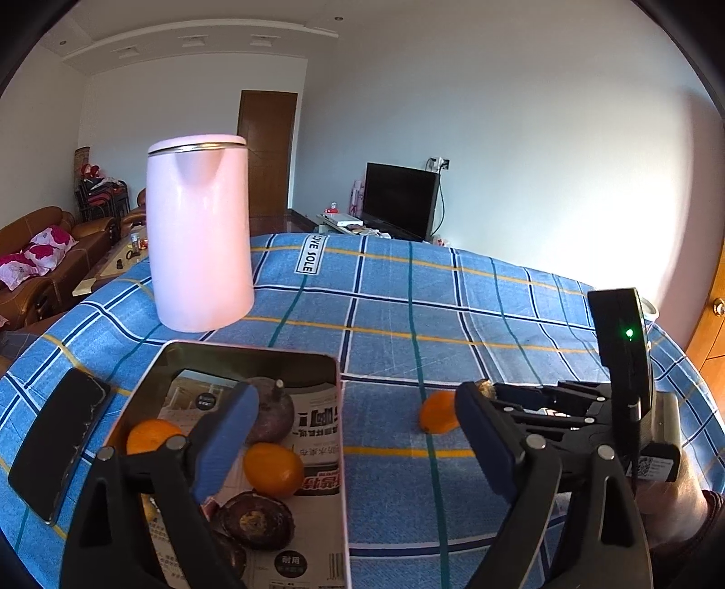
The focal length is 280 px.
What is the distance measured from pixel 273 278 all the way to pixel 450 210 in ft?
5.023

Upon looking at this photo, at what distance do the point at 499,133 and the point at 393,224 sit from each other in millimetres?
979

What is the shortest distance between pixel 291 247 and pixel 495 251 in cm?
133.7

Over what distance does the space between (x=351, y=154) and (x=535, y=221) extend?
6.509 feet

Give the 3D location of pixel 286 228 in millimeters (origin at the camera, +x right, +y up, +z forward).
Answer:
(-913, 1088, 3515)

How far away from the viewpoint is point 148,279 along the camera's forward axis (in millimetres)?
322

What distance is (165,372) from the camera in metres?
0.189

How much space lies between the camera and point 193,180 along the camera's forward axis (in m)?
0.209

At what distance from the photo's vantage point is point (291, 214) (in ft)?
13.913

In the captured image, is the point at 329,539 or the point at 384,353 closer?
the point at 329,539

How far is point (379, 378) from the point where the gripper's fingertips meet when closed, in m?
0.132

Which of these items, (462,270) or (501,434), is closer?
(501,434)

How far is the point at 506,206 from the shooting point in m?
1.267

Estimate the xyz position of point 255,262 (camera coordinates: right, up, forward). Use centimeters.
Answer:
(-15.6, 7.5, 41.6)

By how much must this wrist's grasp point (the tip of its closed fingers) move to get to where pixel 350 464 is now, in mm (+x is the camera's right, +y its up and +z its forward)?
(-3, -75, 46)

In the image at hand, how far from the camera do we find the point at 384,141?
2.029 m

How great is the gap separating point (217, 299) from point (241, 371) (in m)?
0.110

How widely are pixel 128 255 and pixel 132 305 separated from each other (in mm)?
1441

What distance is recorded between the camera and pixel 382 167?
184.8 centimetres

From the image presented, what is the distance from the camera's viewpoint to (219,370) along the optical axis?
218 millimetres

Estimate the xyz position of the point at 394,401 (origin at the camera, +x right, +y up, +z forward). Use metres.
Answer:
(0.035, -0.080, 0.234)

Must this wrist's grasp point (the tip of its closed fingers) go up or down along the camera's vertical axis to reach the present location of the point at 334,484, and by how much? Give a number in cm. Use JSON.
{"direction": "down", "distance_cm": 7.8}

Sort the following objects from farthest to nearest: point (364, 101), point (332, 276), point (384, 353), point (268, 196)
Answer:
point (268, 196)
point (364, 101)
point (332, 276)
point (384, 353)

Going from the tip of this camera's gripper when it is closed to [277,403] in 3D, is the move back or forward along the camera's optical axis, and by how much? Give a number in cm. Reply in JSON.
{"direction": "forward", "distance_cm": 3.5}

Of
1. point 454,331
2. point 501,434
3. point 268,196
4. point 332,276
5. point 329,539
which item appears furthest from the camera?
point 268,196

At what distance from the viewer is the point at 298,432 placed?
0.627 ft

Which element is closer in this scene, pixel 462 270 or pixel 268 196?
pixel 462 270
